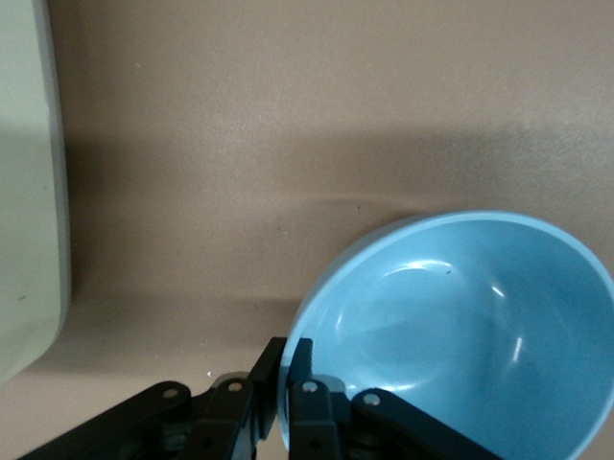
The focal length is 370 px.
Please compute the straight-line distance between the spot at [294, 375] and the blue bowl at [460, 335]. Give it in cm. 9.1 centimetres
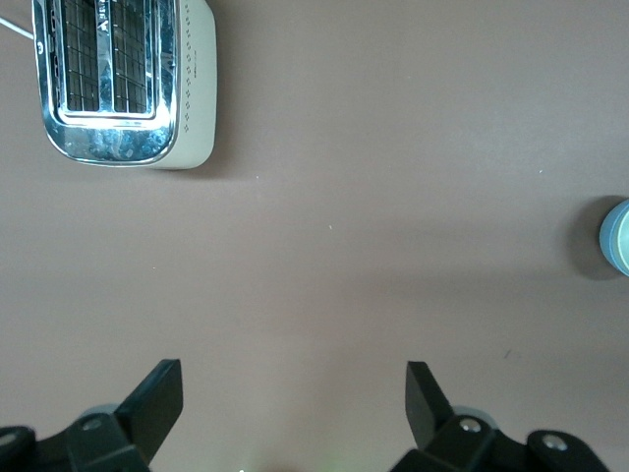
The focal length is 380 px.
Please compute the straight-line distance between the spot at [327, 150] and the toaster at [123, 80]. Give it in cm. 29.0 centimetres
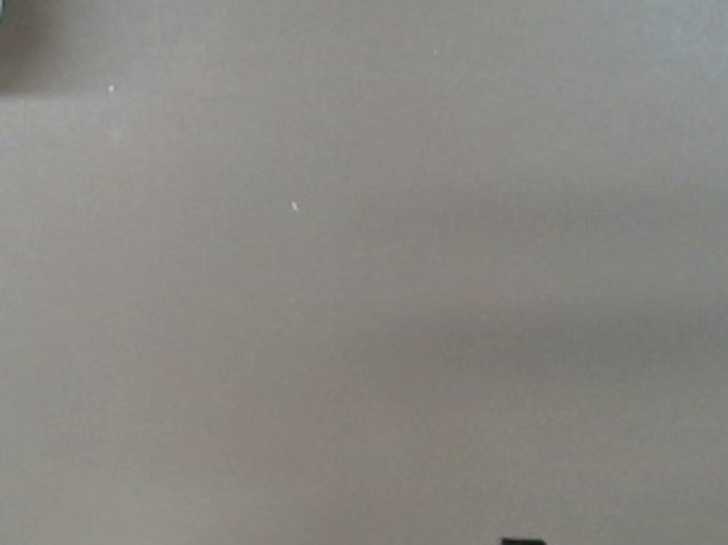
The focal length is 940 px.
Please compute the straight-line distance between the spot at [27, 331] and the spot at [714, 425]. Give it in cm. 46.8 centimetres
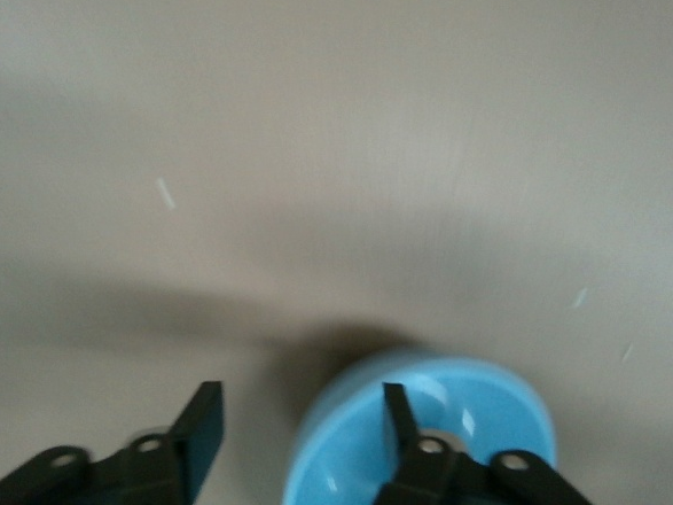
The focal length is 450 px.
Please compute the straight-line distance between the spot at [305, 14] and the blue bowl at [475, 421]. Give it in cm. 21.3 centimetres
